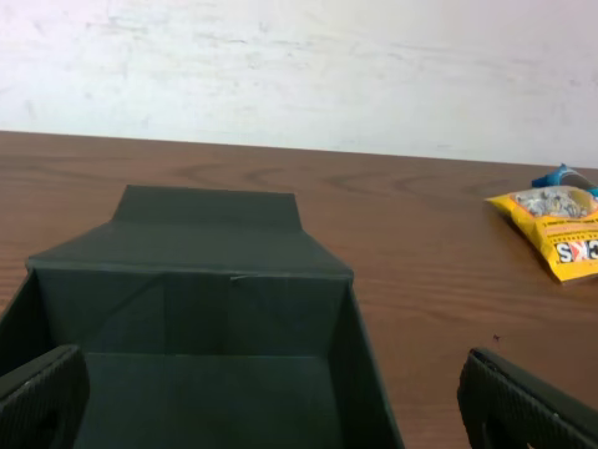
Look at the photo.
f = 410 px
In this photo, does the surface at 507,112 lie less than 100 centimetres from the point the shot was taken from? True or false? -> true
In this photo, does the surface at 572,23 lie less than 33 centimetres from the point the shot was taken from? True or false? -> false
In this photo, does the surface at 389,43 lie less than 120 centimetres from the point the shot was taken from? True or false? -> true
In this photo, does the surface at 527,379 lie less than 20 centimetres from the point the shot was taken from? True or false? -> true
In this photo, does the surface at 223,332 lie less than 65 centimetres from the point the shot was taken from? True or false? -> true
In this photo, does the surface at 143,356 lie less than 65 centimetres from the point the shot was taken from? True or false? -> true
